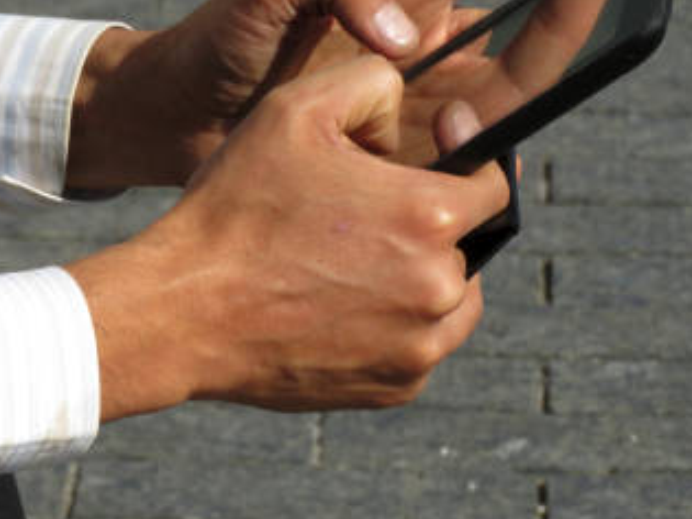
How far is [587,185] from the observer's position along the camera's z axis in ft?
24.3

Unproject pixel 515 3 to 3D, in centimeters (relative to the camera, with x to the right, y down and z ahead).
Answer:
(16, -24, 390)

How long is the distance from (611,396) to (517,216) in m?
3.11

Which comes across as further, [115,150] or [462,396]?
[462,396]

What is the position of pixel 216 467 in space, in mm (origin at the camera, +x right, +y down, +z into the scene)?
(-204, 326, 6448)

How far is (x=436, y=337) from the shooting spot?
3.37 m

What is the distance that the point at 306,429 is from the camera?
655 centimetres

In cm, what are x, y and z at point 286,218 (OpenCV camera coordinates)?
(-5, -3, 324)

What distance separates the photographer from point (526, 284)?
7.05 meters

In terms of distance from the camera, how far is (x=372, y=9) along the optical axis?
12.7 feet

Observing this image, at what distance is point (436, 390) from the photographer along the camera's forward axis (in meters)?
6.66

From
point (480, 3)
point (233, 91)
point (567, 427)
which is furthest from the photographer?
point (480, 3)

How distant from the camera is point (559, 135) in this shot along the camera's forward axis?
7.65 meters

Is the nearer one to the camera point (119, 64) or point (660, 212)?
point (119, 64)

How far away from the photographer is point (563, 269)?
711 cm

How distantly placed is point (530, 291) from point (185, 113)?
2.97 m

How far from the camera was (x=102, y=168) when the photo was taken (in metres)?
4.15

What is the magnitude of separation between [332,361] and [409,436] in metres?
3.20

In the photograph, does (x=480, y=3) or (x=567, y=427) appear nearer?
(x=567, y=427)

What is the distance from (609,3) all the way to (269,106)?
14.8 inches

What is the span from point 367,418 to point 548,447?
12.3 inches

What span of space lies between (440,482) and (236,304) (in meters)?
3.14

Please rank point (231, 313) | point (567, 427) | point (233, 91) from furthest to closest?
point (567, 427) → point (233, 91) → point (231, 313)
